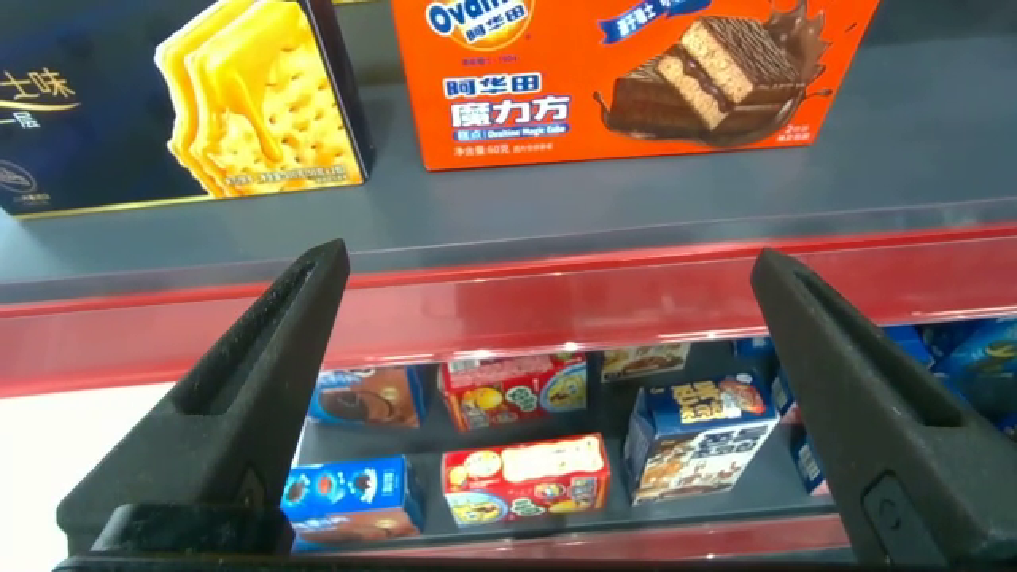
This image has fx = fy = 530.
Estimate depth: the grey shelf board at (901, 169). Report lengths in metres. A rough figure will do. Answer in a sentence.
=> The camera sees the grey shelf board at (901, 169) at a depth of 0.22 metres.
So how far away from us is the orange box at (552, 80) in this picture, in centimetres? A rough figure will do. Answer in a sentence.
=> From the lens, the orange box at (552, 80) is about 20 centimetres away.
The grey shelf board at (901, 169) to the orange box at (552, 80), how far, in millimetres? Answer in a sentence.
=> Measured point to point, the grey shelf board at (901, 169) and the orange box at (552, 80) are 151 millimetres apart.
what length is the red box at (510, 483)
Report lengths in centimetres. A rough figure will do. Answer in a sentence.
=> From one end to the other, the red box at (510, 483) is roughly 14 centimetres.
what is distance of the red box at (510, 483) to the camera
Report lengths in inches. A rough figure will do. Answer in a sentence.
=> Measured from the camera, the red box at (510, 483) is 17 inches away.
